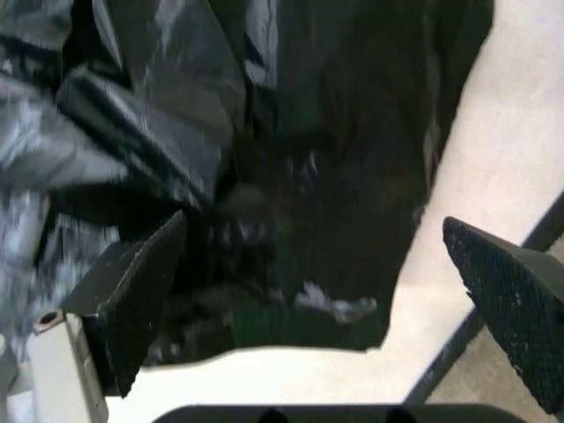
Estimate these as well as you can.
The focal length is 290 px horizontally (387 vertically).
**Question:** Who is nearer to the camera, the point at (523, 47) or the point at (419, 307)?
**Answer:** the point at (523, 47)

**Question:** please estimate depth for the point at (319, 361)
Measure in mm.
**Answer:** about 512mm

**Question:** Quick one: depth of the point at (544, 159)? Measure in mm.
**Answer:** about 364mm

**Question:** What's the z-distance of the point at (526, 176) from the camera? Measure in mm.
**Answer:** about 373mm

